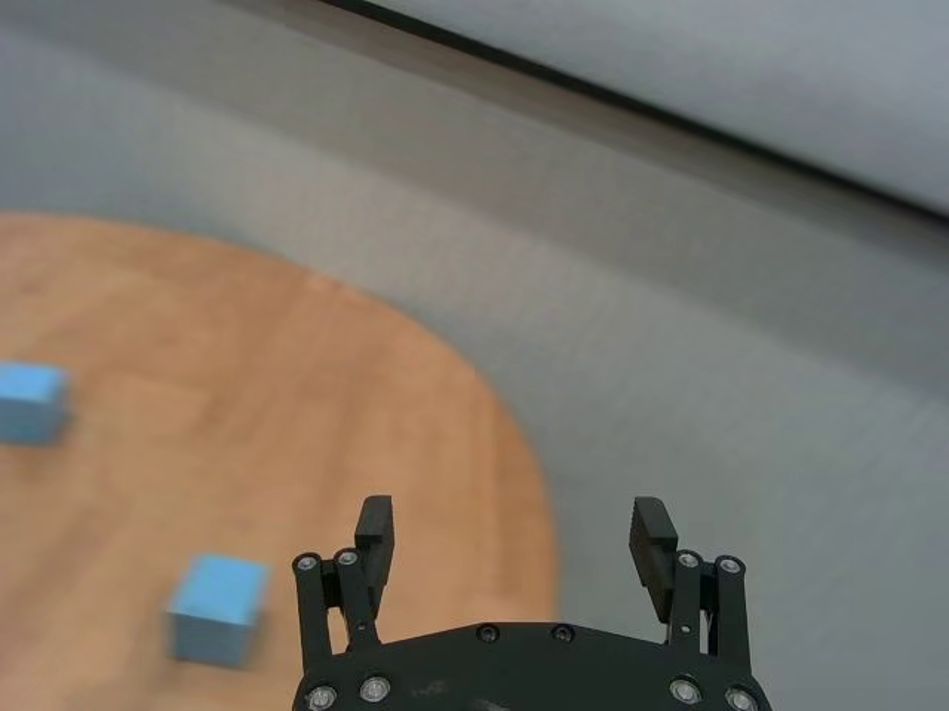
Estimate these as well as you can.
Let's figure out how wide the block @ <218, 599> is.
1.4 inches
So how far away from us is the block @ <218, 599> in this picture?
9.4 inches
